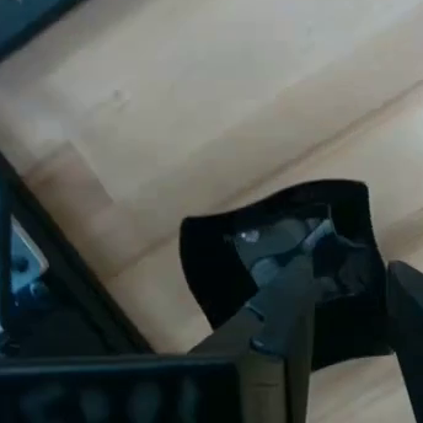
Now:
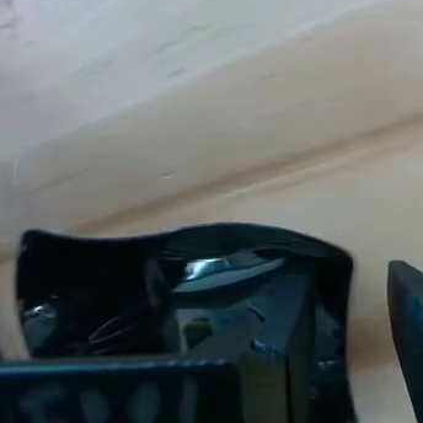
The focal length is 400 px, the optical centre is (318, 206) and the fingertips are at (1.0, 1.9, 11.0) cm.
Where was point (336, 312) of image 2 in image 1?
[363, 235]
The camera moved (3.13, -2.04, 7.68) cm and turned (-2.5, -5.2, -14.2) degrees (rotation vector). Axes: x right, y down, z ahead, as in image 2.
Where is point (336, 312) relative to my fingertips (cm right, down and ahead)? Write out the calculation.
Same point in image 1: (363, 235)
Lens distortion: small
Corrected for the turn = (363, 235) rotated by (2.5, 5.2, 14.2) degrees = (393, 233)
Shift in y = 233 - 312 = -79 px
Pixels from centre = 233 - 206 = 27 px
Depth = (focal length * move down - pixels from centre * move ahead) / shift = (400 * (-2.04) - 27 * 7.68) / (-79) = (-816 - 207.36) / (-79) = -1023.36 / (-79) = 13.0 cm
Right of the camera = (x - centre x) * depth / focal length = (336 - 318) * 13.0 / 400 = 0.6 cm
Down from the camera = (y - centre y) * depth / focal length = (312 - 206) * 13.0 / 400 = 3.4 cm
From the fingertips = (right, down, depth) - fingertips = (0.6, 3.4, 13.0) - (1.0, 1.9, 11.0) = (-0.4, 1.5, 2.0) cm
Would the fingertips close on that exact spot? no
